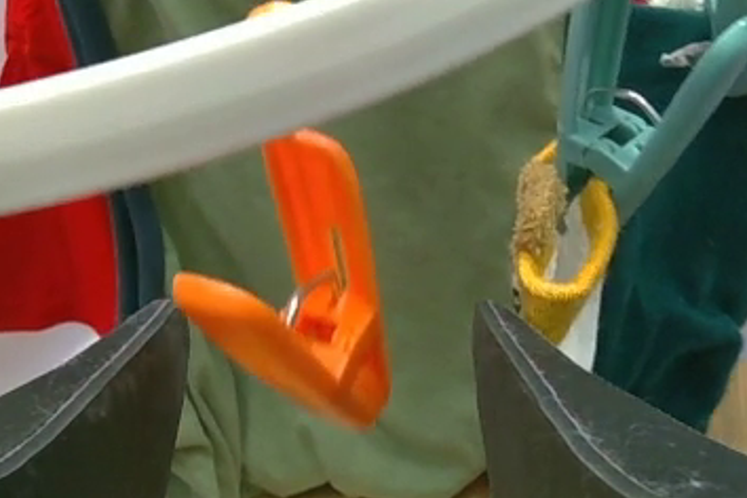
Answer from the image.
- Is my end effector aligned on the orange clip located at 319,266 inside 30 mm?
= yes
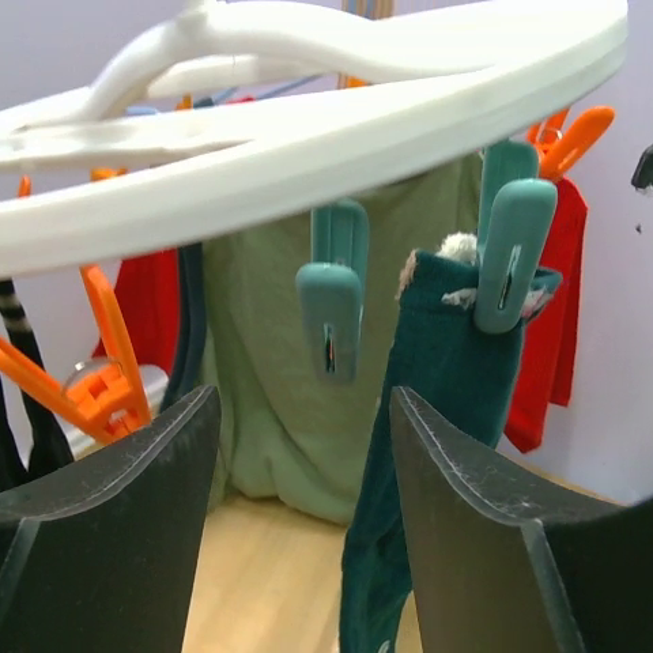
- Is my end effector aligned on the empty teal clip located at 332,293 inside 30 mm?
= yes
